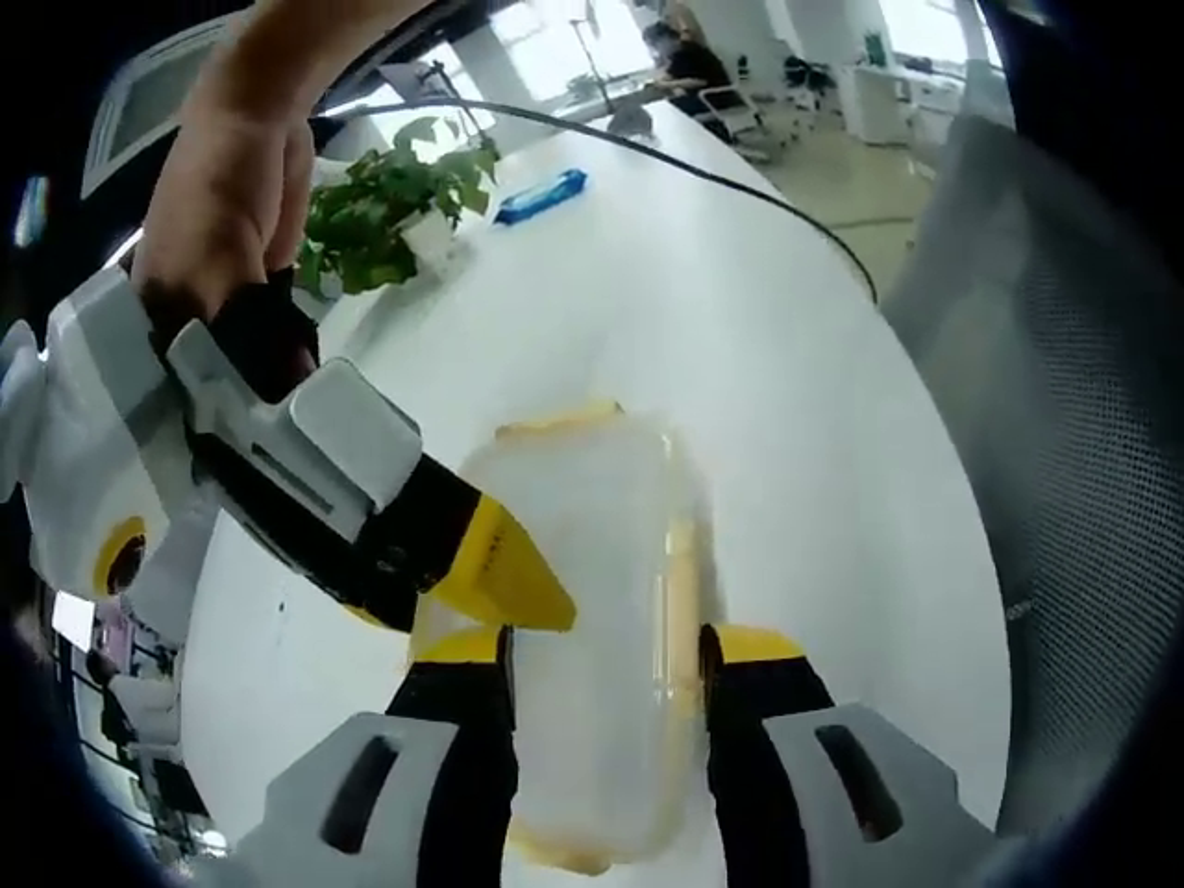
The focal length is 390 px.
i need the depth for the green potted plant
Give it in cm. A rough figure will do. 45 cm.
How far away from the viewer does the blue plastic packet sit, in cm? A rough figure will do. 58 cm.
